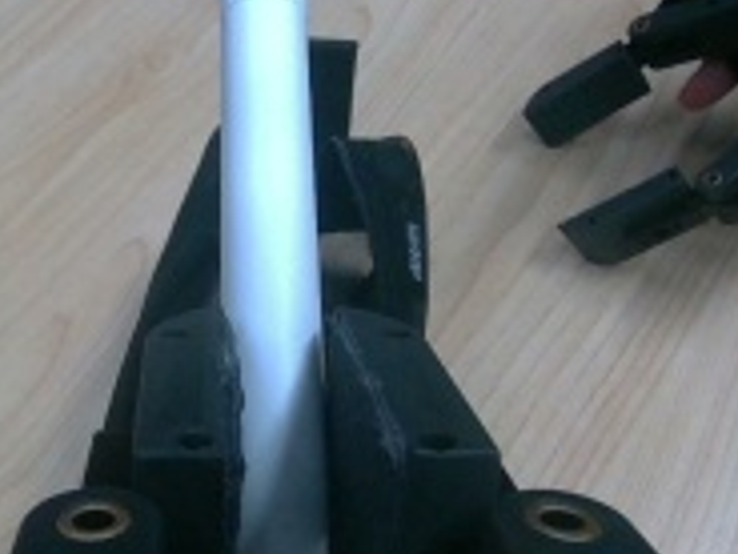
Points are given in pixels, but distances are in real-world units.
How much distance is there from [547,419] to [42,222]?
0.19m

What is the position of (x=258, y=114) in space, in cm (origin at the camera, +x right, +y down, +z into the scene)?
(-1.6, -2.3, 12.3)

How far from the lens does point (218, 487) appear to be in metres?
0.07

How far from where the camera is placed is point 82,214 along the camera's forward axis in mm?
316

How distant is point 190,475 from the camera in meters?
0.07

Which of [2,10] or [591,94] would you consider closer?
[591,94]

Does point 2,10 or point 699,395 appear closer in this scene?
point 699,395

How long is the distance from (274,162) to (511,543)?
64 millimetres

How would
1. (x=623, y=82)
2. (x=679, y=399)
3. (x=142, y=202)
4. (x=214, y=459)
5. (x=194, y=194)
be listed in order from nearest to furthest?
(x=214, y=459)
(x=194, y=194)
(x=679, y=399)
(x=142, y=202)
(x=623, y=82)

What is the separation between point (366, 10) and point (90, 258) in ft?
0.59

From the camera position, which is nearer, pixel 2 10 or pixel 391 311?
pixel 391 311

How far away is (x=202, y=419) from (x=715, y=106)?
341mm

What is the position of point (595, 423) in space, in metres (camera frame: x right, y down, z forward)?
(0.067, 0.045, 0.280)

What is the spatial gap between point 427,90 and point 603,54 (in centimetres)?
6.8

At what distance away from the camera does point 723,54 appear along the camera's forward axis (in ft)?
1.09

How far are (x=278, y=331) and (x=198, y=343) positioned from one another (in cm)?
1.3

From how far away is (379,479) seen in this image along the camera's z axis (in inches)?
3.24

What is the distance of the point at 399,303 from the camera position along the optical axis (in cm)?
21.9

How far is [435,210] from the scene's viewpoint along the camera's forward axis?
332mm

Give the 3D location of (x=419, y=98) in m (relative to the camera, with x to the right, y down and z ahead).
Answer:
(0.018, -0.072, 0.372)

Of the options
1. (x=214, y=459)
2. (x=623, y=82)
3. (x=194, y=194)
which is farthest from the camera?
(x=623, y=82)

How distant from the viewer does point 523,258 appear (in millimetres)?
321

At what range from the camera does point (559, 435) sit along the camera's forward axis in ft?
0.91
